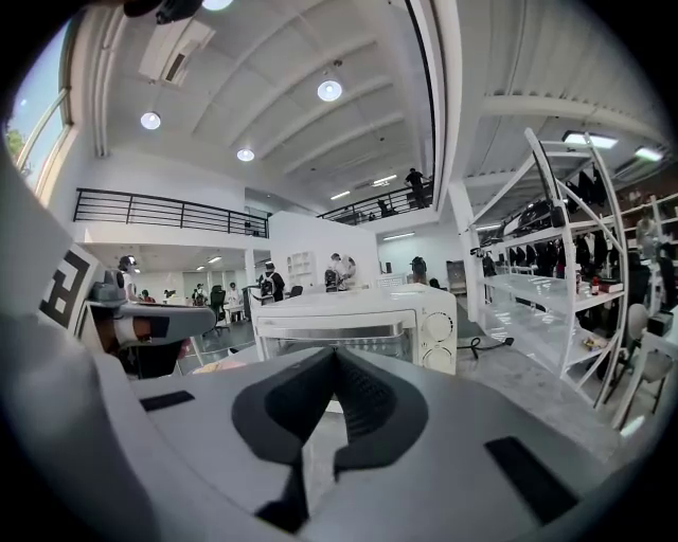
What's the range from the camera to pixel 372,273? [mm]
3705 millimeters, roughly.

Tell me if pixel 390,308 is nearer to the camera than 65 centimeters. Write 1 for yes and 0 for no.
1

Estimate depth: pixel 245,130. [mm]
Roughly 3598 millimeters from the viewpoint.

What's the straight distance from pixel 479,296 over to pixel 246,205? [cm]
Somewhere around 727.9 centimeters.

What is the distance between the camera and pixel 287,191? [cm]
That's 618.0 centimeters.

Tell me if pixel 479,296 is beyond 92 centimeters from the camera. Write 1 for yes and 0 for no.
1

